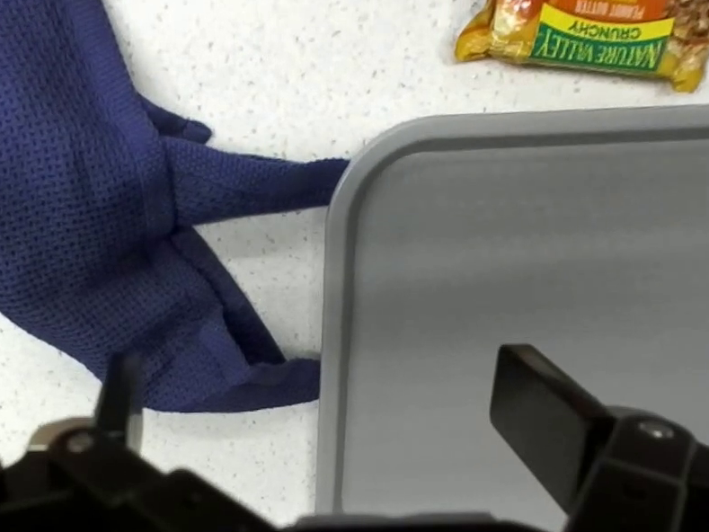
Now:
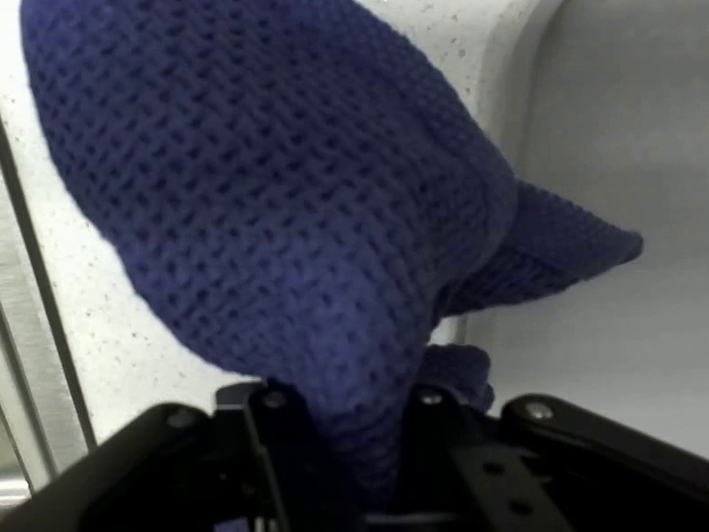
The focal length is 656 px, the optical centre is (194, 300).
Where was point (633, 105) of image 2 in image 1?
[433, 256]
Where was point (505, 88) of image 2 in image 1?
[330, 239]
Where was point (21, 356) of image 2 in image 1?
out of view
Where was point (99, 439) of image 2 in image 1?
hidden
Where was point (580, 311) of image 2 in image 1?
[414, 417]
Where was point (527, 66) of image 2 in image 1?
[344, 225]
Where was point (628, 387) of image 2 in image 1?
[463, 485]
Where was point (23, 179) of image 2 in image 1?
out of view
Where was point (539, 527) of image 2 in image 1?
on the gripper
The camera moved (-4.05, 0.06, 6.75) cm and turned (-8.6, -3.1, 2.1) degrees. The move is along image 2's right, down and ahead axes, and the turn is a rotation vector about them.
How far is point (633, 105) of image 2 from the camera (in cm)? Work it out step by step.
In image 1: (433, 256)
Lens distortion: small
Without the rotation = (433, 256) rotated by (8.6, 3.1, -2.1) degrees = (476, 143)
Shift in x = 476 - 633 = -157 px
Pixels from centre = 476 - 194 = 282 px
Depth = (focal length × move right - pixels from centre × move ahead) / shift = (656 × (-4.05) - 282 × 6.75) / (-157) = (-2656.8 - 1903.5) / (-157) = -4560.3 / (-157) = 29.0 cm
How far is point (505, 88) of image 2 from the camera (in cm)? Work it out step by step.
In image 1: (330, 239)
Lens distortion: small
Without the rotation = (330, 239) rotated by (8.6, 3.1, -2.1) degrees = (367, 130)
Shift in x = 367 - 505 = -138 px
Pixels from centre = 367 - 194 = 173 px
Depth = (focal length × move right - pixels from centre × move ahead) / shift = (656 × (-4.05) - 173 × 6.75) / (-138) = (-2656.8 - 1167.75) / (-138) = -3824.55 / (-138) = 27.7 cm
